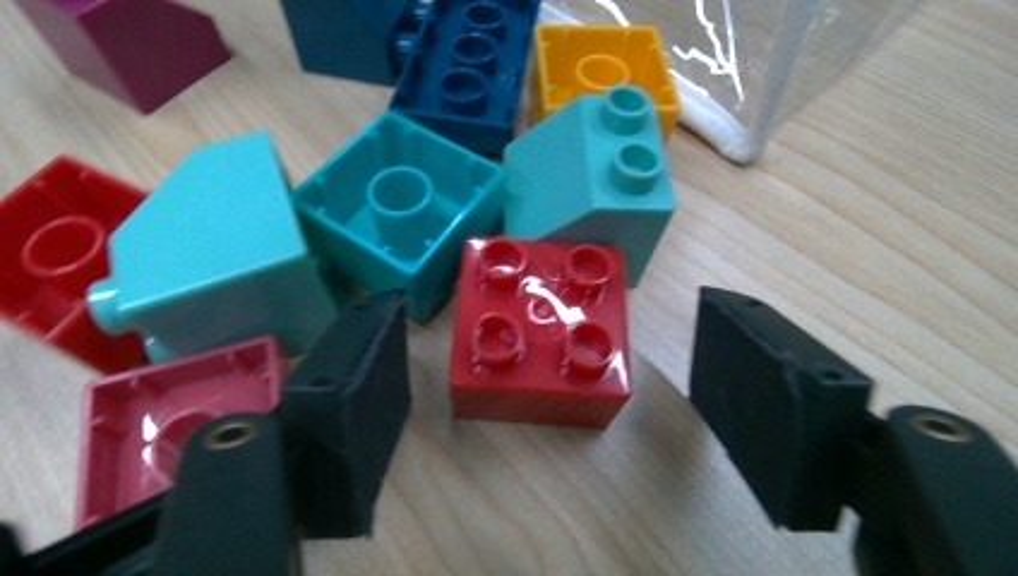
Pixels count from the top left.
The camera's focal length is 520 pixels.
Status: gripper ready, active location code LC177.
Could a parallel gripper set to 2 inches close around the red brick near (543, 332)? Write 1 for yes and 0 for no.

1

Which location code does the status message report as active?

LC177

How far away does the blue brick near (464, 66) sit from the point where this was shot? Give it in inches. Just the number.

5.6

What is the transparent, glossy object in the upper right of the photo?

A clear plastic container

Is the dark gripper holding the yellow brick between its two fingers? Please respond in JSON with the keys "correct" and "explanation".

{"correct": false, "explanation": "The yellow brick is in the background, not between the gripper's fingers; a red brick lies between them."}

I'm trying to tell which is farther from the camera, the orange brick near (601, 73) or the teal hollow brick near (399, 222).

orange brick

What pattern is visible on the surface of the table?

A light wood grain

